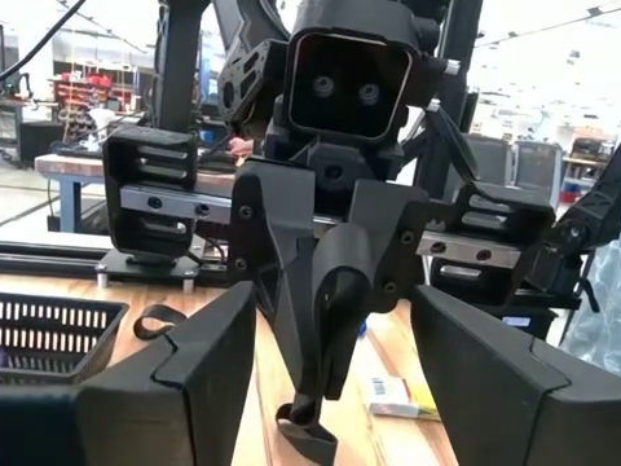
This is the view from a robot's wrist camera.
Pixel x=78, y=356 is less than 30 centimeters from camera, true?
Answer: no
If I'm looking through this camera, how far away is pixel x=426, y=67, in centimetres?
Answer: 16.1
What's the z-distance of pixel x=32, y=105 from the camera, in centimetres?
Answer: 415.2
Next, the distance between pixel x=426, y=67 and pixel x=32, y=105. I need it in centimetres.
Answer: 507.2
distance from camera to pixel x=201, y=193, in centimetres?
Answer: 17.4
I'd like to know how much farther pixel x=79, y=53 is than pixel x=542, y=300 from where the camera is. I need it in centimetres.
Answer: 344.5
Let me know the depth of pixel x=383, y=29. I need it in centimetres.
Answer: 15.2
